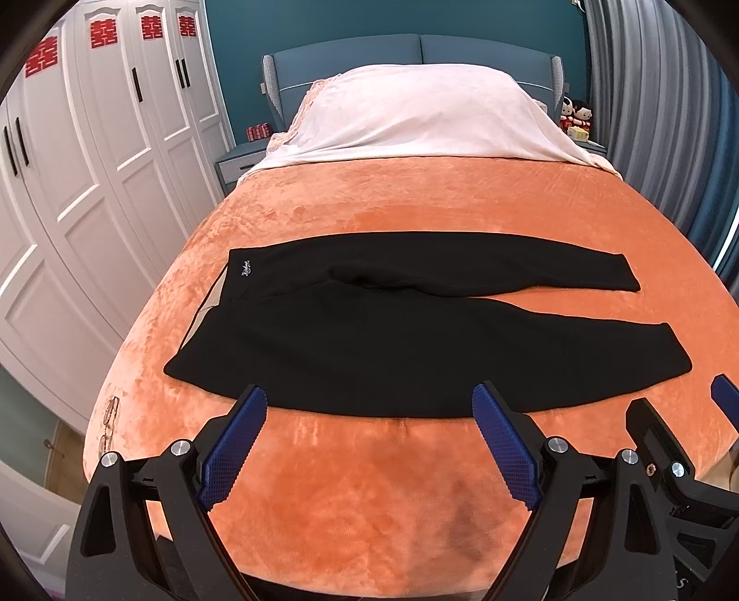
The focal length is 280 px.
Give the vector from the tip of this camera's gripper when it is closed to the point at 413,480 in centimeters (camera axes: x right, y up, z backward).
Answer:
(4.4, -13.7, -12.1)

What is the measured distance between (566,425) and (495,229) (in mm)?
421

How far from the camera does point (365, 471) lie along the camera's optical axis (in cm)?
26.3

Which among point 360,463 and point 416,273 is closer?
point 360,463

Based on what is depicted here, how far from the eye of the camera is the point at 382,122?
0.926m

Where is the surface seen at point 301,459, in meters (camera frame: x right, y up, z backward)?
(-0.072, -0.159, -0.272)

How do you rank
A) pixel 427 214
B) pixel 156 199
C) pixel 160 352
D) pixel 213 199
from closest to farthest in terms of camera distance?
pixel 160 352 → pixel 427 214 → pixel 156 199 → pixel 213 199

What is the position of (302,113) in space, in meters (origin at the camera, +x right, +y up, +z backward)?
(-0.333, 0.979, -1.157)

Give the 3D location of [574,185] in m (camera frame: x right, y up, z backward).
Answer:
(0.713, 0.434, -0.744)

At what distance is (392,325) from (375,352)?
1.88 inches

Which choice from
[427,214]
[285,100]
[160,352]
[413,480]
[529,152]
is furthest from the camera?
[285,100]

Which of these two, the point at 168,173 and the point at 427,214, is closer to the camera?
the point at 427,214

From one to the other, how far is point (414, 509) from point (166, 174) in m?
1.636

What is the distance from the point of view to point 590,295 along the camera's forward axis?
399 mm

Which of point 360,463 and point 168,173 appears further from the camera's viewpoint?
point 168,173

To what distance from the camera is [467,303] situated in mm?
405

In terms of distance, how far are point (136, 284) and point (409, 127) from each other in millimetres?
1296

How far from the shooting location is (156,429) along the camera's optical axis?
0.960 feet

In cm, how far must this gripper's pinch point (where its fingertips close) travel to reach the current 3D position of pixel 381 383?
20.8

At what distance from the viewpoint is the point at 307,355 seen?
36.8 centimetres

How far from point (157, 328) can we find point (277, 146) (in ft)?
3.825

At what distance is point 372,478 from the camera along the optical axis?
0.843 ft

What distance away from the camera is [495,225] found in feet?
1.845

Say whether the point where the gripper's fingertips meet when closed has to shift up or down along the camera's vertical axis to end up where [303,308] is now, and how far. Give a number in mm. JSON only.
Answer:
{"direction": "up", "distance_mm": 38}

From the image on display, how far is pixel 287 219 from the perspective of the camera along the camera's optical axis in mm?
656

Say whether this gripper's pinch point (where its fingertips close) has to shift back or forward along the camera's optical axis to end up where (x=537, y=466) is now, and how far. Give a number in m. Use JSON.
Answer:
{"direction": "back", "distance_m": 0.067}

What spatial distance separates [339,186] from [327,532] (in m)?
0.799
